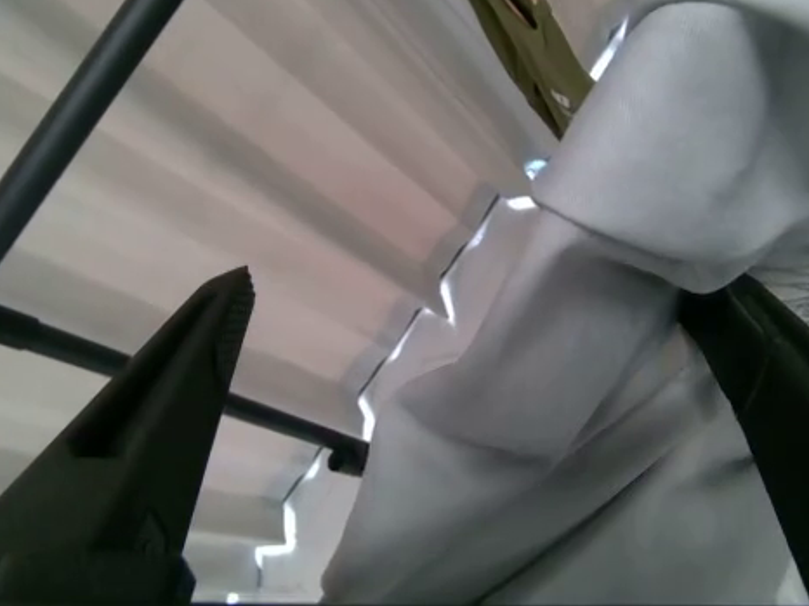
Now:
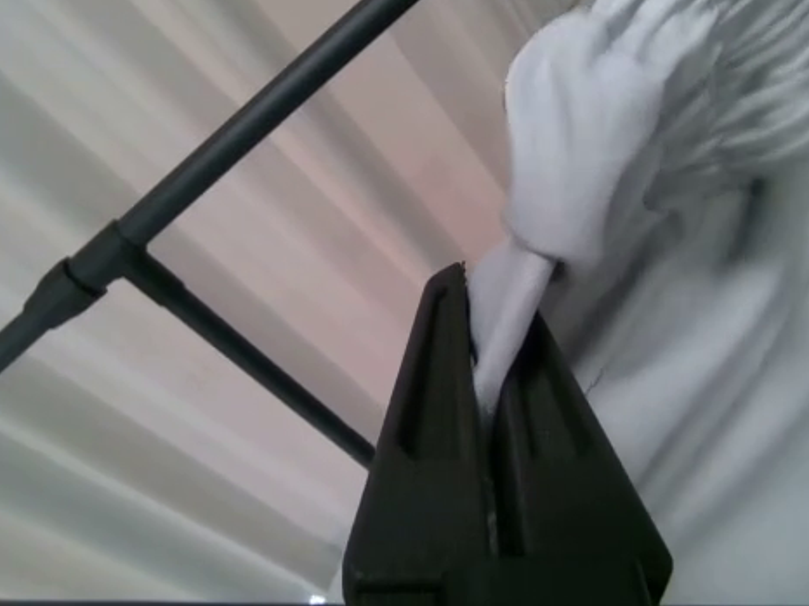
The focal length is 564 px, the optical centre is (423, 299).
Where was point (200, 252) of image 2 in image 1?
[26, 254]
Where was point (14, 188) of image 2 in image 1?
out of view
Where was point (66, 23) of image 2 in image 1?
out of view
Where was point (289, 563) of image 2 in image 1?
[224, 528]
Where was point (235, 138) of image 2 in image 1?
[46, 154]
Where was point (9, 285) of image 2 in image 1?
out of view
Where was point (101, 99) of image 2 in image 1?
out of view
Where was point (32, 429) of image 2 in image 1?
out of view
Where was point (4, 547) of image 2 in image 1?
out of view
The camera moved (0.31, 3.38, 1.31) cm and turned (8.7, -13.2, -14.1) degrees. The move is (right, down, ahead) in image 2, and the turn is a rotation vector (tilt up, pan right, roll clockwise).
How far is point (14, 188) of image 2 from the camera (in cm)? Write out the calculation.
Match in image 1: out of view, so can't triangulate
Depth by eye: about 94.8 cm
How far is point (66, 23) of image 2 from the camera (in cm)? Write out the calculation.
Match in image 1: out of view, so can't triangulate
Depth by eye: about 90.1 cm
